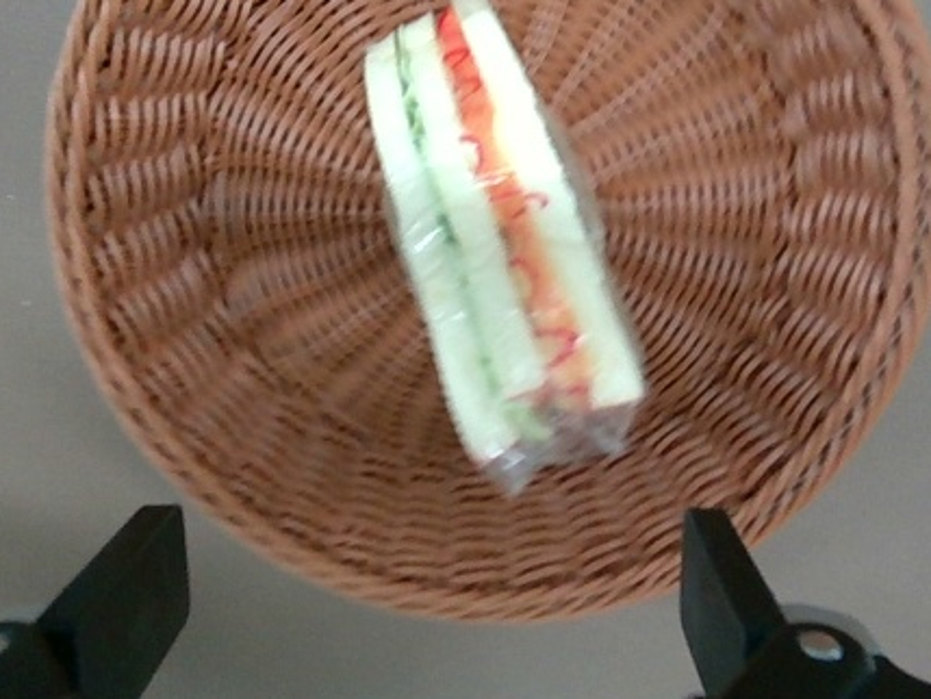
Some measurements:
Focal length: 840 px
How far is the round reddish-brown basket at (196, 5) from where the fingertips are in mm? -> ~200 mm.
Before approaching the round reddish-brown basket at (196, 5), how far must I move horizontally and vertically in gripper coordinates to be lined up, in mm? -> Left by 90 mm, up by 114 mm.
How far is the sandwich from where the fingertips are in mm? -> ~83 mm.
